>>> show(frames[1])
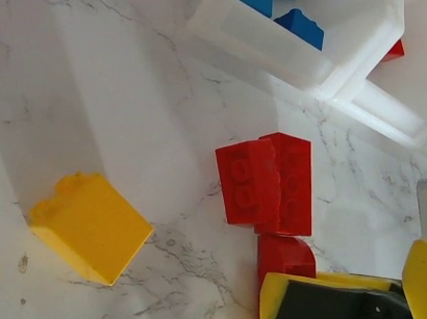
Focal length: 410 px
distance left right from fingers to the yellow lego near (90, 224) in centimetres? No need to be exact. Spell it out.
Left: five centimetres
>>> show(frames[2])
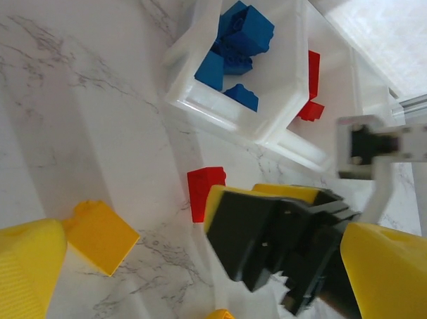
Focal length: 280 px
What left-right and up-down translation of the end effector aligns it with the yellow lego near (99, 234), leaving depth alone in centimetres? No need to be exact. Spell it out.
Left: seven centimetres, down: six centimetres
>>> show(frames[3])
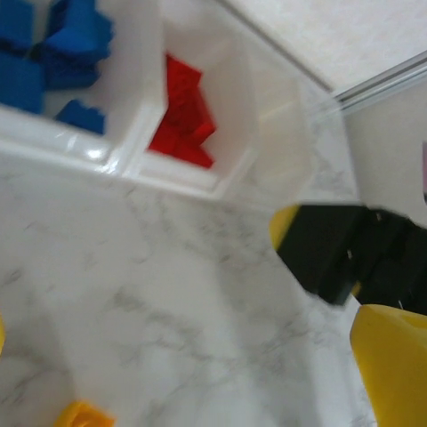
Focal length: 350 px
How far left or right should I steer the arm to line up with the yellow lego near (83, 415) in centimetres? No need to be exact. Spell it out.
Left: six centimetres
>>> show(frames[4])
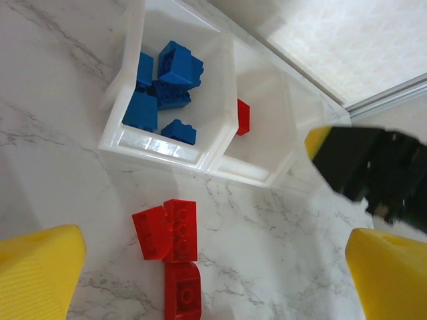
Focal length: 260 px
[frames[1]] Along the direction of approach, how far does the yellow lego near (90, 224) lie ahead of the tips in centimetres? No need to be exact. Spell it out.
Six centimetres
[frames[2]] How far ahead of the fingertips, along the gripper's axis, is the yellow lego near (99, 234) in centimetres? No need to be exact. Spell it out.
Six centimetres
